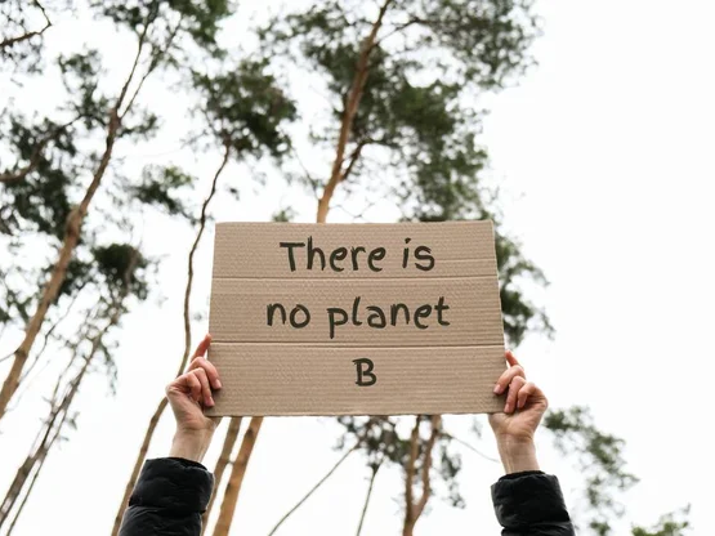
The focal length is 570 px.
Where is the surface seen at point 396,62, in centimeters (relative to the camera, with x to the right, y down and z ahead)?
(65, -345, 949)

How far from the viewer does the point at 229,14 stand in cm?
903

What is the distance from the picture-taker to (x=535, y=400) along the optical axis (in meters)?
1.48

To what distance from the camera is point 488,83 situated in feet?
29.9

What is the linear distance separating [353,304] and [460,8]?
28.4 ft

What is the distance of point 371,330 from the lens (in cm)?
166

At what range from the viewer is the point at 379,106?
945 centimetres

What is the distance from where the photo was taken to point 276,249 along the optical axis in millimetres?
1766

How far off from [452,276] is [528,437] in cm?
53

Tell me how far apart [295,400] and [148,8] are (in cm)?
929

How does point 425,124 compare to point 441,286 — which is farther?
point 425,124

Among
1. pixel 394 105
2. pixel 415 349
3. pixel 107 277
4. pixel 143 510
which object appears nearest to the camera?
pixel 143 510

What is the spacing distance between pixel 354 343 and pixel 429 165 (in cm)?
792

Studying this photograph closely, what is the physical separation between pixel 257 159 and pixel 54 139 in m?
3.17

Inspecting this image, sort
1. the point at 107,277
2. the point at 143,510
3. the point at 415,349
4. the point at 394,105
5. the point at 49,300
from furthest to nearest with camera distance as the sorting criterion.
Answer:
the point at 107,277
the point at 394,105
the point at 49,300
the point at 415,349
the point at 143,510

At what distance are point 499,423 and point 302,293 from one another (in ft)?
2.20

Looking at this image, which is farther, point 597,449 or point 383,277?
point 597,449

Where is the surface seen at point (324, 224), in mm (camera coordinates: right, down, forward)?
(-103, -133, 1749)

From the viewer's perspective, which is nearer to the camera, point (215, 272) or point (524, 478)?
point (524, 478)

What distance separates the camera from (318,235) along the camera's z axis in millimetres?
1777

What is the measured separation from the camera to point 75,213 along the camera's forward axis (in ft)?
26.7

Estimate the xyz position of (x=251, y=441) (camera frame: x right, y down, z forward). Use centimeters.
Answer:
(-114, 187, 613)

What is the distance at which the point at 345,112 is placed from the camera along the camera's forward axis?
8737mm
